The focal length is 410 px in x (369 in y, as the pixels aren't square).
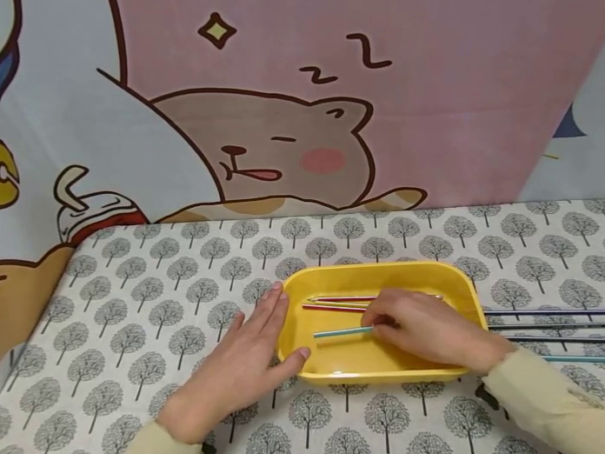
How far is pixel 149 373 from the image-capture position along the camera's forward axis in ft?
1.77

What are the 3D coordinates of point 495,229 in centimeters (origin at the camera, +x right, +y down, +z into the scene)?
(30.6, 0.5, 64.3)

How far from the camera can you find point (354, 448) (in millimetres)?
446

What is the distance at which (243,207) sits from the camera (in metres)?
0.70

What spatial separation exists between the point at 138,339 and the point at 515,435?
1.608 feet

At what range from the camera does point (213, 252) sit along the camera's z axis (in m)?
0.68

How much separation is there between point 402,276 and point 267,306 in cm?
18.6

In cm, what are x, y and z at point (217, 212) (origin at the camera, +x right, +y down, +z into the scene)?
(-14.7, -2.8, 71.1)

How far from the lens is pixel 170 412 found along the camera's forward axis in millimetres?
394

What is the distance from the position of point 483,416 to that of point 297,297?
0.28 m

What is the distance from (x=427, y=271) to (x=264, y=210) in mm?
303

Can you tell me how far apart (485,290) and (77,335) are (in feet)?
1.94

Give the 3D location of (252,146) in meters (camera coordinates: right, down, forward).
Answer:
(-0.070, -0.126, 0.582)

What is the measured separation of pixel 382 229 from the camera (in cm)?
66.5

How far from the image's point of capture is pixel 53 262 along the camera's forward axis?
64.0 cm

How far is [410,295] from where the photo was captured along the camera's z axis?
17.94 inches

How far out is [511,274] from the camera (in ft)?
1.91

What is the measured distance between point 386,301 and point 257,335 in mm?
152

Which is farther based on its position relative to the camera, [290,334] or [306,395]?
[290,334]
